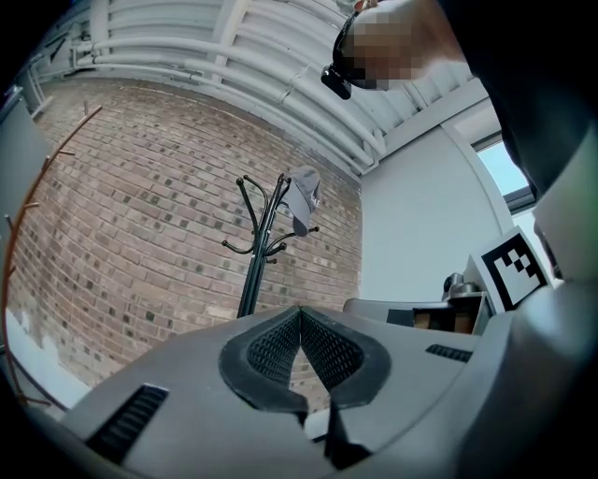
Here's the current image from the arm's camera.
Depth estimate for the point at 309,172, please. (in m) ~0.427 m
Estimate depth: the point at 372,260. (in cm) ~114.2 cm
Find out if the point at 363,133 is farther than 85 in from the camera no
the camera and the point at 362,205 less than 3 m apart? yes
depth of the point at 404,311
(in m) ~0.083 m
